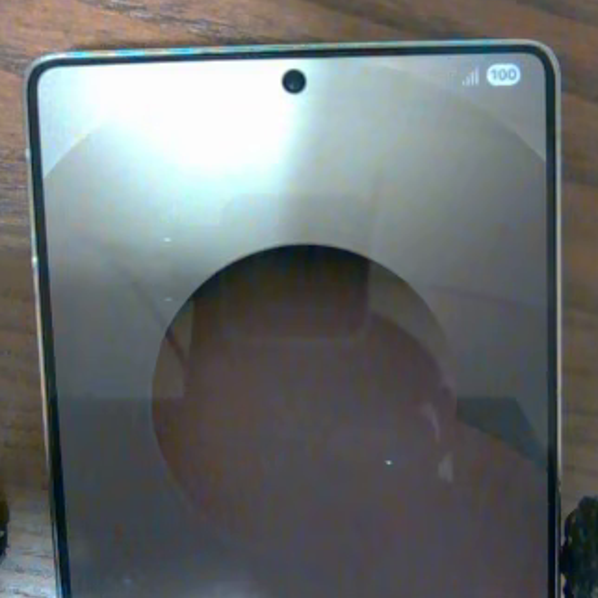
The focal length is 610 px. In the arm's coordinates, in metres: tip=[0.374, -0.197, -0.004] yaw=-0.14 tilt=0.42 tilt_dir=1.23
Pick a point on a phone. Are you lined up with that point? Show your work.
Phone: pixel (294, 357)
Where the gripper would land: (277, 533)
Gap right in the picture ≈ 0.001 m
Gap up in the picture ≈ 0.028 m
Picture right, in the arm's axes = (cos(yaw), sin(yaw)) = (cos(-0.14), sin(-0.14)) = (0.990, -0.140)
Picture up, in the arm's axes = (-sin(yaw), cos(yaw)) = (0.140, 0.990)
Move = gap right × picture right + gap up × picture up = 0.001 × (0.990, -0.140) + 0.028 × (0.140, 0.990) = (0.005, 0.028) m
New position = tip + move = (0.374, -0.197) + (0.005, 0.028) = (0.379, -0.169) m
Length of the move = √(0.005² + 0.028²) = 0.028 m
Lined up (within 0.02 m)? 0.028 ≥ 0.02, so no
